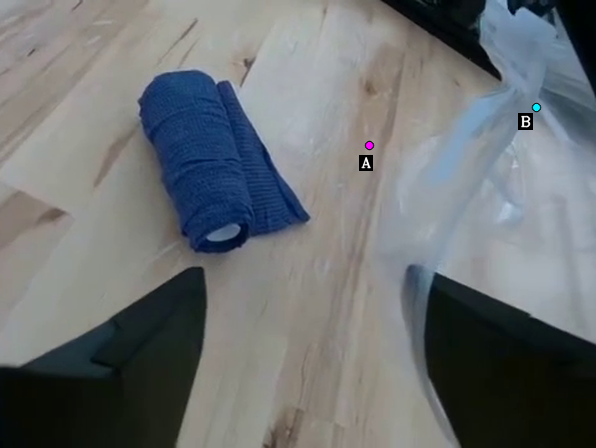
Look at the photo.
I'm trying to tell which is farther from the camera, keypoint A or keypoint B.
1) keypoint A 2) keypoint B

2

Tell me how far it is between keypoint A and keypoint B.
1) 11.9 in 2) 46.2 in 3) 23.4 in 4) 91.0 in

1

